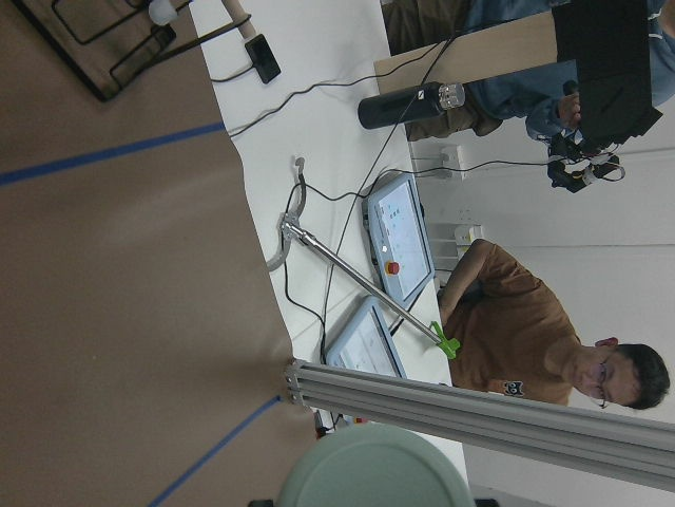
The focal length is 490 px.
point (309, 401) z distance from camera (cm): 73.2
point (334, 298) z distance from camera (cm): 98.6
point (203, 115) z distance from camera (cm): 61.9
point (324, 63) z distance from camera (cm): 100.0
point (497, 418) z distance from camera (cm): 54.8
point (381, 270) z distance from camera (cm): 110.8
